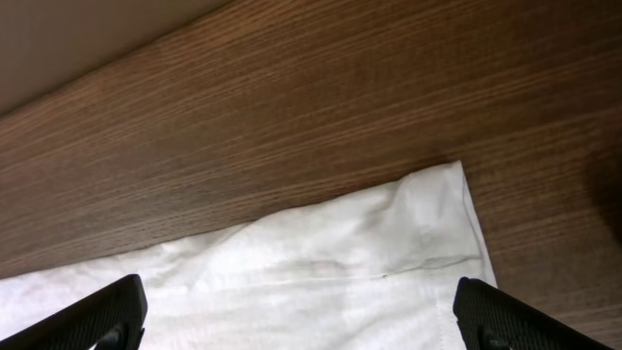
Prompt: I want to know how far point <181, 43> is from the camera.
A) 378 millimeters
B) 1314 millimeters
C) 203 millimeters
D) 705 millimeters
Response: C) 203 millimeters

Prompt: is point <160, 257> behind point <555, 170> depth-wise
A) No
B) Yes
Response: B) Yes

Prompt: Taking 80 millimeters as the threshold, is point <290, 245> beyond it from the camera?
A) No
B) Yes
Response: B) Yes

Prompt: In this picture, how far from the camera is point <287, 127>?
A) 698 millimeters
B) 361 millimeters
C) 187 millimeters
Response: C) 187 millimeters

Prompt: Find the distance between point <205, 151> and the camera.
A) 330 millimeters
B) 116 millimeters
C) 69 millimeters
D) 196 millimeters
Response: D) 196 millimeters

Prompt: What's the z-distance of point <555, 45> from the camera?
A) 47 millimeters
B) 163 millimeters
C) 305 millimeters
D) 87 millimeters
Response: B) 163 millimeters

